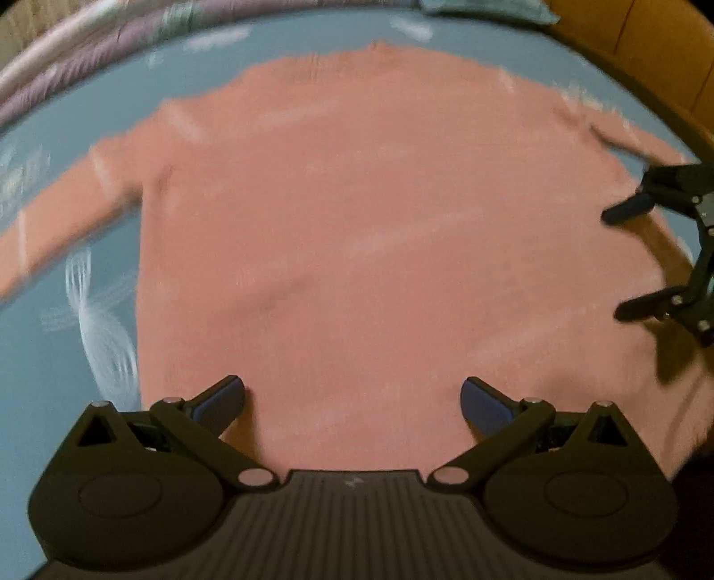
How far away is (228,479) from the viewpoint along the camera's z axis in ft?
0.198

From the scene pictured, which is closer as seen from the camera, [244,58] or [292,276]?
[292,276]

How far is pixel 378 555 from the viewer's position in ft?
0.138

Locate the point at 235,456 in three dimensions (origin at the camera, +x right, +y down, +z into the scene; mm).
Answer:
(-28, 37, 69)

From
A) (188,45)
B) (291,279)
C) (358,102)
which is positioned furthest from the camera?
(188,45)

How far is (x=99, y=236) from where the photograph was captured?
0.652 feet

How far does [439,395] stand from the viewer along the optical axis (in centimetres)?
14.6

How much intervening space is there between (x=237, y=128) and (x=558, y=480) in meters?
0.319

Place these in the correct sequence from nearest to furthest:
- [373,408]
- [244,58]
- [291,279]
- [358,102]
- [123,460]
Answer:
[123,460] < [373,408] < [291,279] < [358,102] < [244,58]

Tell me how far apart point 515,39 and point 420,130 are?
2.170ft

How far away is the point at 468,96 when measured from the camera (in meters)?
0.299

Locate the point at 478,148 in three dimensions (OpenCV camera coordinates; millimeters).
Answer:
(105, -129, 245)

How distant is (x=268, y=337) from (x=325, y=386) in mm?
37

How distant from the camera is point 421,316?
16.6 cm

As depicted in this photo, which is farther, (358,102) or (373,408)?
(358,102)

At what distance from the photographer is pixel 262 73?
0.324 metres

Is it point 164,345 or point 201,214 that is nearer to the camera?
point 164,345

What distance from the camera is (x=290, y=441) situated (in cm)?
13.4

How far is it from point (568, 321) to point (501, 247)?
0.203 feet

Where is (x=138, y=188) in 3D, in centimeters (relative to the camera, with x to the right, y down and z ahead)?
(-17.1, -9.0, 21.4)

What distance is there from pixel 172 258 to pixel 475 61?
483 mm

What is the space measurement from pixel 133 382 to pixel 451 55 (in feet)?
1.758

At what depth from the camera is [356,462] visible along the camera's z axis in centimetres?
13.1
